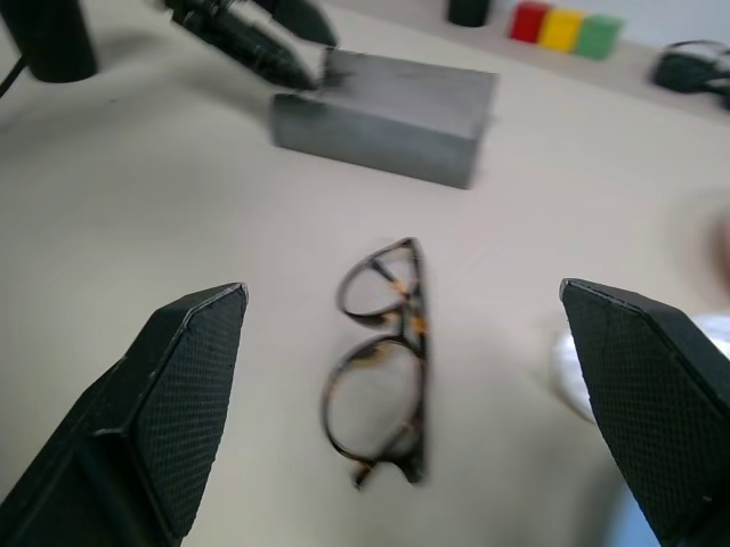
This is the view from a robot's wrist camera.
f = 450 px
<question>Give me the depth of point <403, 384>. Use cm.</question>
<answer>20.9 centimeters</answer>
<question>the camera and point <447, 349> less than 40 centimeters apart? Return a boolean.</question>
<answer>true</answer>
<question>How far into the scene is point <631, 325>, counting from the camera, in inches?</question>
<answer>2.9 inches</answer>
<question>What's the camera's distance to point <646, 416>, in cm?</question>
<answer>7.0 centimeters</answer>
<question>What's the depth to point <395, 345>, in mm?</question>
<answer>225 millimeters</answer>
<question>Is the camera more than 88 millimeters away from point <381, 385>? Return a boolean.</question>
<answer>true</answer>
